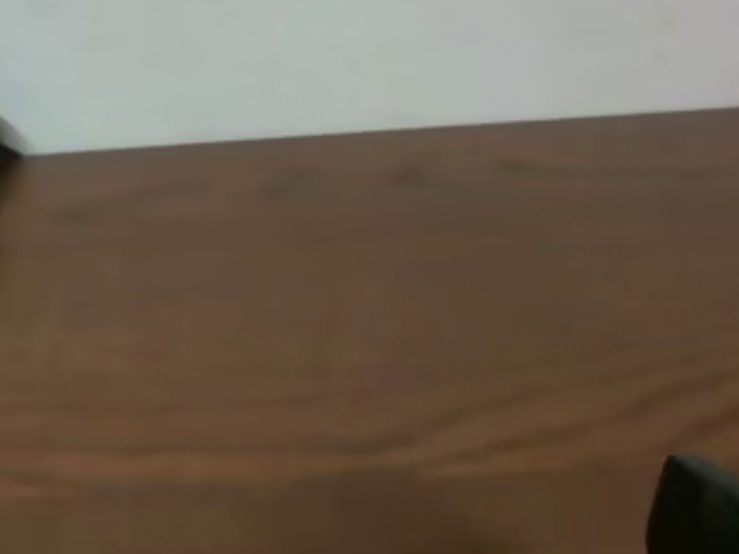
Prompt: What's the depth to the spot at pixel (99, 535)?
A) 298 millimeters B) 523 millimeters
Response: A

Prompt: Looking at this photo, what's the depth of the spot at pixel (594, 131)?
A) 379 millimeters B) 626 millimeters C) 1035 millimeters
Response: B

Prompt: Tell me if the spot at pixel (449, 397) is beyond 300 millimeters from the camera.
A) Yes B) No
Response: A

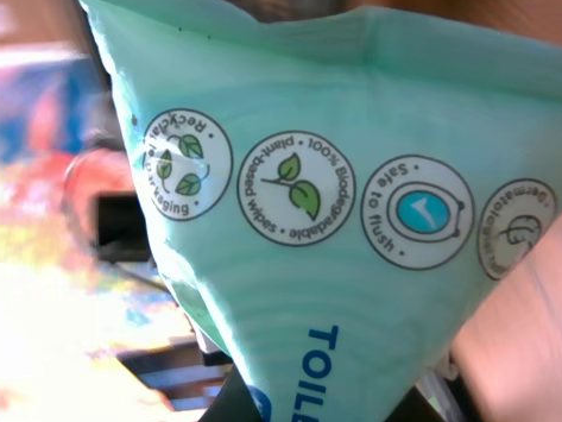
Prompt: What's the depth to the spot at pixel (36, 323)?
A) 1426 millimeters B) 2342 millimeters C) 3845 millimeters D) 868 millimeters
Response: A

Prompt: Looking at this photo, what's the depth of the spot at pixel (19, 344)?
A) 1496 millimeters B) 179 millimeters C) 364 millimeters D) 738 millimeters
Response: A

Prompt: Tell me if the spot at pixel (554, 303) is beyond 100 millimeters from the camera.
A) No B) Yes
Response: B

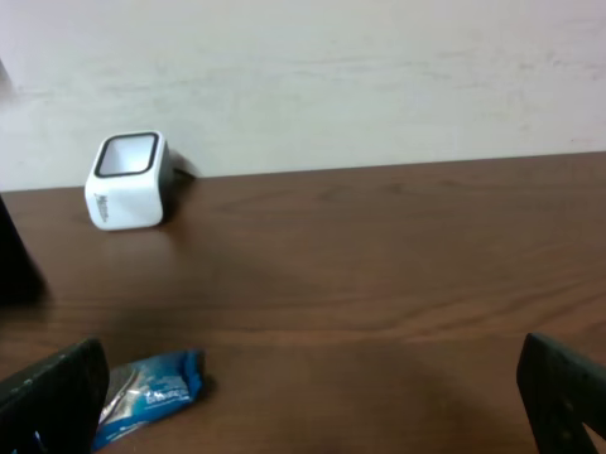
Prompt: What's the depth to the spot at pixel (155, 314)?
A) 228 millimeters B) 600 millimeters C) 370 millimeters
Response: C

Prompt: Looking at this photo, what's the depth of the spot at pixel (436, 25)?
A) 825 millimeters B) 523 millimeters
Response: B

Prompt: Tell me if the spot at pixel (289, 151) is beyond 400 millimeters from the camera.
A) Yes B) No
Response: A

